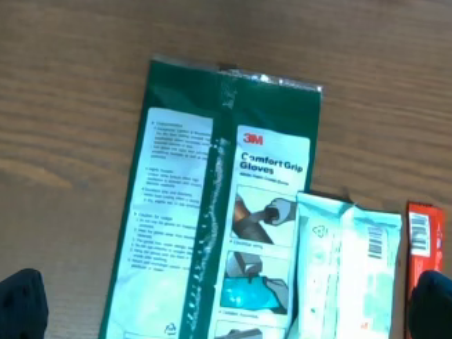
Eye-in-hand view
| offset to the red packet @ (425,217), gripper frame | Right by 159 millimeters, down by 142 millimeters, forward by 220 millimeters. |
